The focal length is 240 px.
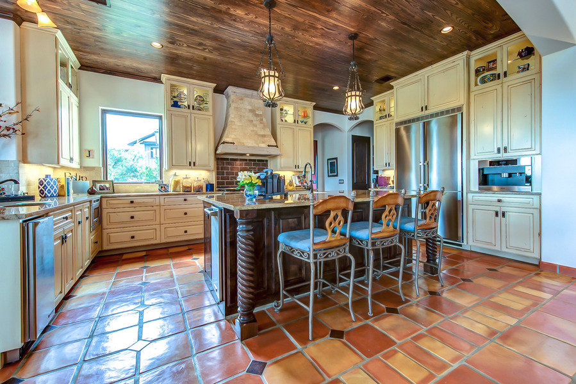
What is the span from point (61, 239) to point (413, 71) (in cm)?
539

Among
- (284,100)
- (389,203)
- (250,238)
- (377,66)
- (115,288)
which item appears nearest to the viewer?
(250,238)

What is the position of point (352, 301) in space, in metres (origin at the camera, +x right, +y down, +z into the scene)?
(0.59, 1.00, 2.15)

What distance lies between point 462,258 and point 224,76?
483 centimetres

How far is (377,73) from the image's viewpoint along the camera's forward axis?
14.0 ft

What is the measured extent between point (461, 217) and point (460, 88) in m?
1.99

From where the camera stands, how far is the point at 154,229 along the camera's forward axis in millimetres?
3930

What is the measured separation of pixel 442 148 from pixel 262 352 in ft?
12.8

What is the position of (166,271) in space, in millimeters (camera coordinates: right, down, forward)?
(-1542, 1016, 3002)

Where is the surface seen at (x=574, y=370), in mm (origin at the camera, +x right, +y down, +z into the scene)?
(1620, 1009, 1333)

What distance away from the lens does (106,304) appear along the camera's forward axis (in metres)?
2.15

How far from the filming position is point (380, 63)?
386 cm

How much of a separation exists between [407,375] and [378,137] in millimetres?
4720

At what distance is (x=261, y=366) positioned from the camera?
4.58 feet

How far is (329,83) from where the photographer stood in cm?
465

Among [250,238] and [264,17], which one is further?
[264,17]

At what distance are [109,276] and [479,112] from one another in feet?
18.0

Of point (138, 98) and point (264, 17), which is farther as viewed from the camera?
point (138, 98)

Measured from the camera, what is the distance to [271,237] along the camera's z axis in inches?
81.0

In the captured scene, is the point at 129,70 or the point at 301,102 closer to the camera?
the point at 129,70

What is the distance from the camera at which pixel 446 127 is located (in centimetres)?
375

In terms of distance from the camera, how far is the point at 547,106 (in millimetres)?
2807

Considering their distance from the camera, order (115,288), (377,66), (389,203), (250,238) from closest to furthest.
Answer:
(250,238) → (389,203) → (115,288) → (377,66)
